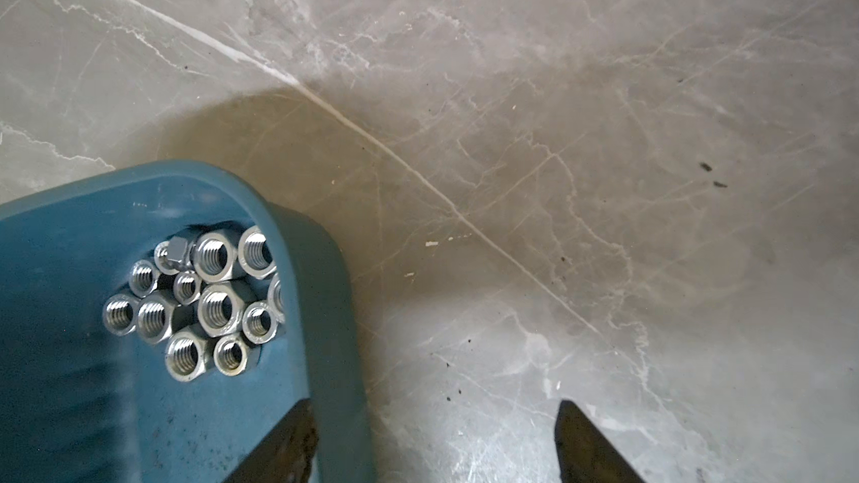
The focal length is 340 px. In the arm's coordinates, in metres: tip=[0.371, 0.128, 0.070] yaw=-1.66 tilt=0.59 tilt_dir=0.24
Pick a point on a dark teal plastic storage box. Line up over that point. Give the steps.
Dark teal plastic storage box: pixel (37, 418)
Where the gripper would land: (457, 354)
Offset right in the picture ≈ -0.209 m
Offset up in the picture ≈ -0.036 m
Picture right, in the arm's axes = (cos(yaw), sin(yaw)) = (cos(-1.66), sin(-1.66)) = (-0.089, -0.996)
Picture up, in the arm's axes = (-sin(yaw), cos(yaw)) = (0.996, -0.089)
Move = offset right * picture right + offset up * picture up = -0.209 * (-0.089, -0.996) + (-0.036) * (0.996, -0.089) = (-0.017, 0.211) m
Target = tip + move = (0.371, 0.128) + (-0.017, 0.211) = (0.354, 0.339) m
Distance to move = sqrt((-0.017)^2 + 0.211^2) = 0.212 m
Lined up before moving (within 0.02 m)? 0.212 >= 0.02, so no
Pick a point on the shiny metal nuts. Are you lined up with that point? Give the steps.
Shiny metal nuts: pixel (219, 308)
Where the gripper would land: (457, 354)
Offset right in the picture ≈ -0.121 m
Offset up in the picture ≈ 0.016 m
Picture right, in the arm's axes = (cos(yaw), sin(yaw)) = (cos(-1.66), sin(-1.66)) = (-0.089, -0.996)
Picture up, in the arm's axes = (-sin(yaw), cos(yaw)) = (0.996, -0.089)
Move = offset right * picture right + offset up * picture up = -0.121 * (-0.089, -0.996) + 0.016 * (0.996, -0.089) = (0.027, 0.119) m
Target = tip + move = (0.371, 0.128) + (0.027, 0.119) = (0.398, 0.247) m
Distance to move = sqrt(0.027^2 + 0.119^2) = 0.122 m
Lined up (within 0.02 m)? 0.122 >= 0.02, so no
